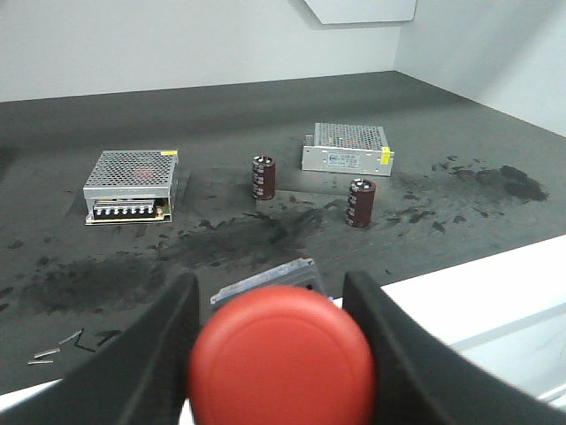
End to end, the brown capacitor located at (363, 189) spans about 2.2 in.
